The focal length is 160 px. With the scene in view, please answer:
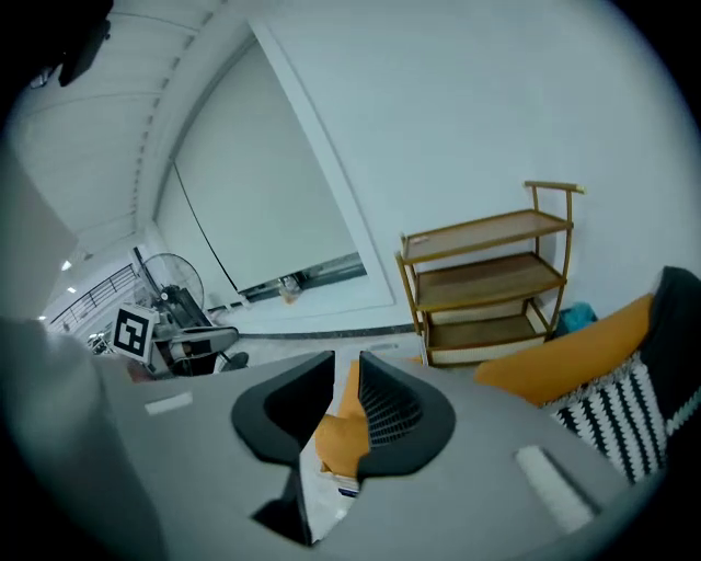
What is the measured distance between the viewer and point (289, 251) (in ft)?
4.497

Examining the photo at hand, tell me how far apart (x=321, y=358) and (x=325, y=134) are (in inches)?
38.99

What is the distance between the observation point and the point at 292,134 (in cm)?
87.9

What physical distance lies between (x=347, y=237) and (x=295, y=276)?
2.447 ft

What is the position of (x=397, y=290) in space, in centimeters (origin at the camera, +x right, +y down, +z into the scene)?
(29.4, 8.1, 103.3)

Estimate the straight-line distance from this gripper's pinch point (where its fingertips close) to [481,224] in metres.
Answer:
0.861

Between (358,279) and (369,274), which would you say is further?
(358,279)

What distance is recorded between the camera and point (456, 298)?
25.37 inches

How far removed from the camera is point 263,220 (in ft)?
4.255

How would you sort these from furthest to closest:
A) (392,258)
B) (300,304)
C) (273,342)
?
(273,342) > (300,304) > (392,258)

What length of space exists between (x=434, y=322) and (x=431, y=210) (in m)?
0.724

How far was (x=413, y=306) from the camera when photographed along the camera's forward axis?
2.348ft

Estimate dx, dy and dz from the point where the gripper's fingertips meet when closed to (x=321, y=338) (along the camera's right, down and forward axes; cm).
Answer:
(-27.3, 52.5, 143.5)

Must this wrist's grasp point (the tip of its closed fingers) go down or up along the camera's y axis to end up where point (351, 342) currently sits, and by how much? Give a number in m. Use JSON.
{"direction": "down", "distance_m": 0.496}

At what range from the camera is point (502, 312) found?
82.7cm

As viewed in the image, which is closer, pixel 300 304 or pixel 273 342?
pixel 300 304

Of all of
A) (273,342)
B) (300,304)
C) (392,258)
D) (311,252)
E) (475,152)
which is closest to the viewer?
(475,152)

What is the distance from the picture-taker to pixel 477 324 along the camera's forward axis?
885 mm

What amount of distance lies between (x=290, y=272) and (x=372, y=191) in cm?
104.6

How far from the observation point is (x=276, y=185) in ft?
3.621

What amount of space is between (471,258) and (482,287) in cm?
22.4

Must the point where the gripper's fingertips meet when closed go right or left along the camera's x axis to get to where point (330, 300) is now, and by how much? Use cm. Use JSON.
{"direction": "left", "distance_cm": 16.4}

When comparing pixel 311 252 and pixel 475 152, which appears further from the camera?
pixel 311 252

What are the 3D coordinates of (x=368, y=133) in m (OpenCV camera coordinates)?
(0.085, -0.689, 0.644)

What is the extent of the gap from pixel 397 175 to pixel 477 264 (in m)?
0.614

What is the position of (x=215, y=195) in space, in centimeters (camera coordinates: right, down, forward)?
(-138.4, -84.4, 132.7)

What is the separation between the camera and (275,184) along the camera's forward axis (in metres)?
1.102
